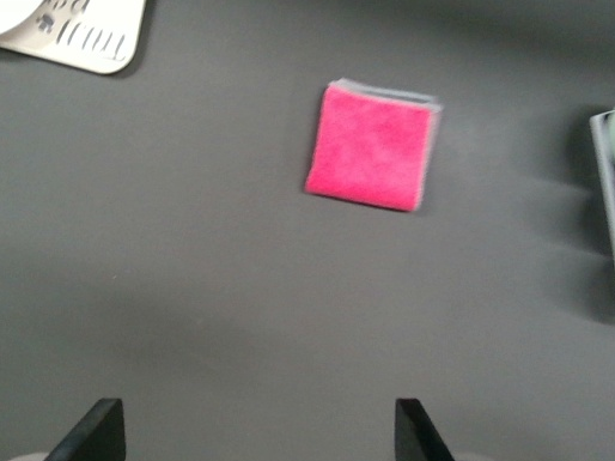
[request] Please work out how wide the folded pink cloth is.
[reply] 120 millimetres
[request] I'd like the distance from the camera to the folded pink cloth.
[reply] 483 millimetres
